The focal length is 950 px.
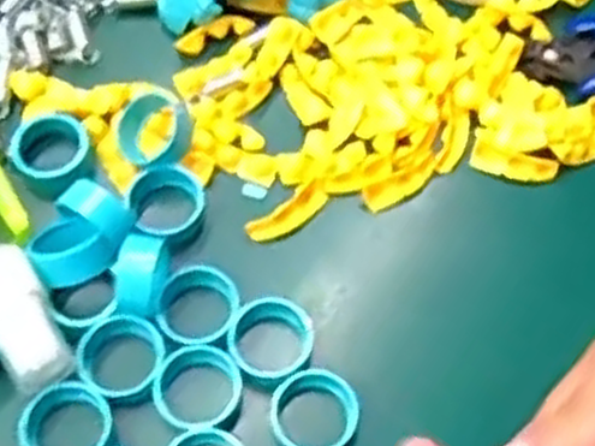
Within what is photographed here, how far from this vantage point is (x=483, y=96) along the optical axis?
33.2 centimetres

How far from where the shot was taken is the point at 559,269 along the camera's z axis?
0.33 metres

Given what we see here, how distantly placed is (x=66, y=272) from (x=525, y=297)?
153mm

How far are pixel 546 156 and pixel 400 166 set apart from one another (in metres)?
0.05

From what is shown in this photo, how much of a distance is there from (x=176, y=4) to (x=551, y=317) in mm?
175

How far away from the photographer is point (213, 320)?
0.31 meters

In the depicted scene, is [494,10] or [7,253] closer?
[7,253]

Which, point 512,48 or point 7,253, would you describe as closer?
point 7,253

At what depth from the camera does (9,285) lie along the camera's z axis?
0.29 m

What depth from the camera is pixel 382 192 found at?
0.32 meters

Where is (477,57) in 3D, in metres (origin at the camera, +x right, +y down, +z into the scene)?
(0.065, -0.060, 0.339)

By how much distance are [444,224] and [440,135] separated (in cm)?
3.2

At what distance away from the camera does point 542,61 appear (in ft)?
1.13

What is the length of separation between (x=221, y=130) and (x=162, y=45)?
4.9 centimetres

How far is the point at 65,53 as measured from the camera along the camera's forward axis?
1.139ft

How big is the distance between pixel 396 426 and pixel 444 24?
0.15 metres

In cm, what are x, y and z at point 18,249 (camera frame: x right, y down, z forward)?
(-8.5, 0.8, 29.6)

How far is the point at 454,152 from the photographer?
0.33m

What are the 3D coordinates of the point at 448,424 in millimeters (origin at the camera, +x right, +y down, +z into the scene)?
(48, 64, 299)

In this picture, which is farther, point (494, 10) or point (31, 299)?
point (494, 10)

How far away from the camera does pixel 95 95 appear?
0.33 m
